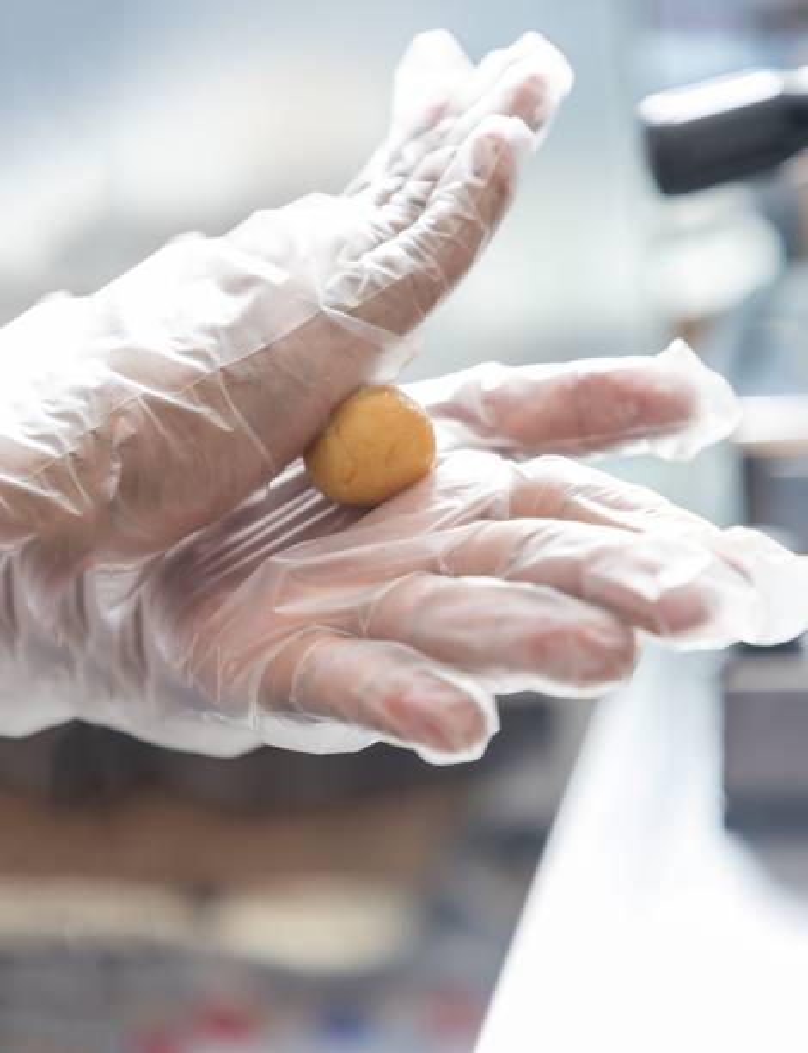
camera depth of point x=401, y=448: 436 millimeters
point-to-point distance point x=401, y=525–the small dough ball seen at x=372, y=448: 18 millimeters
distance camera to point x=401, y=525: 427 millimeters
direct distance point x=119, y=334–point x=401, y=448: 69 millimeters
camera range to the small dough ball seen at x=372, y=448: 432 millimeters
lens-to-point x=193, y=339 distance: 436 millimeters
